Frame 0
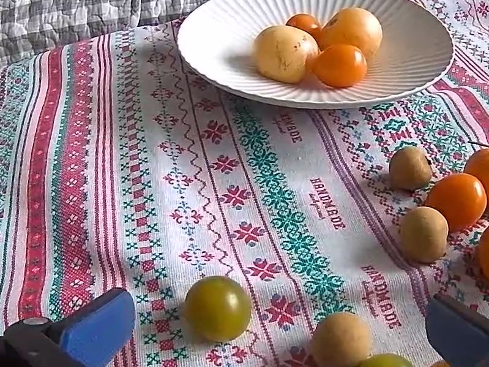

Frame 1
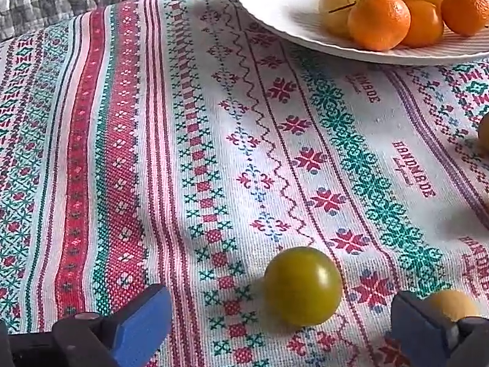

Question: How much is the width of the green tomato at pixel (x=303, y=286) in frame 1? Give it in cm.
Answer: 2.9 cm

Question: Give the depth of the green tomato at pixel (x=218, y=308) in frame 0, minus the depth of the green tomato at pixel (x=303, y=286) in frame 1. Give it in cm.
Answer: 3.0 cm

